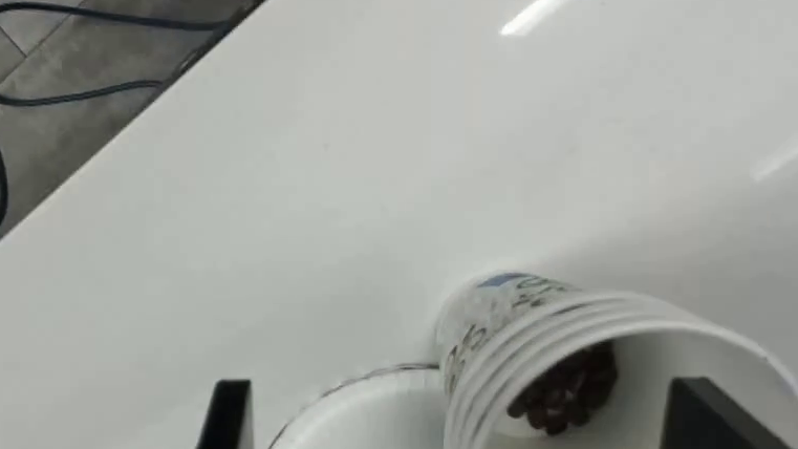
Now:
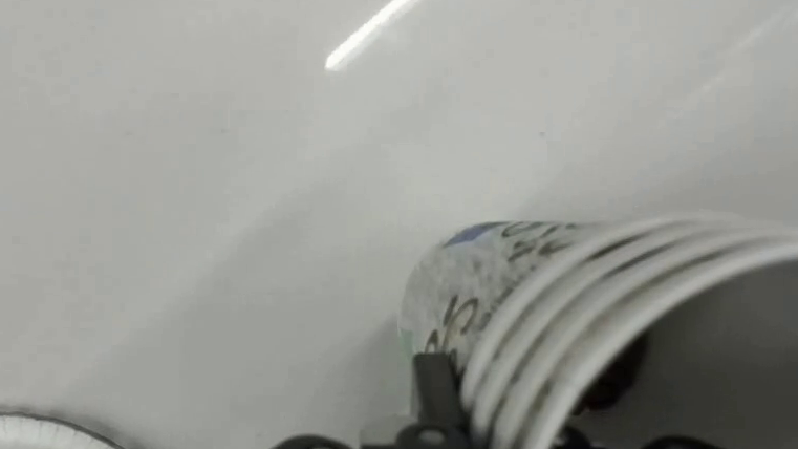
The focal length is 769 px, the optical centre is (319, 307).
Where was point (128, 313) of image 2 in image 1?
hidden
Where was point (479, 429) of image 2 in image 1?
on the gripper
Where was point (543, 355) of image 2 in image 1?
moved
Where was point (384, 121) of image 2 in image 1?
out of view
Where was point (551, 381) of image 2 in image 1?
moved
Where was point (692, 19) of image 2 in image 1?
out of view
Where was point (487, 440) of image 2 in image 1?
on the gripper
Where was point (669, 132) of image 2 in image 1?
out of view
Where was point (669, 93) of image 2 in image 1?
out of view
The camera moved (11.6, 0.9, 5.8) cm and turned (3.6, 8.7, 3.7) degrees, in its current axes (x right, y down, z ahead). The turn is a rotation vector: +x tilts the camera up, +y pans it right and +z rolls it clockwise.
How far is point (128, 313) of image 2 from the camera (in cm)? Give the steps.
In image 1: hidden, so can't triangulate
Depth by eye ≈ 28.0 cm
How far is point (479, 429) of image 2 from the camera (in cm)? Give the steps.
In image 1: it moves with the camera, so can't triangulate
Depth by eye ≈ 14.0 cm
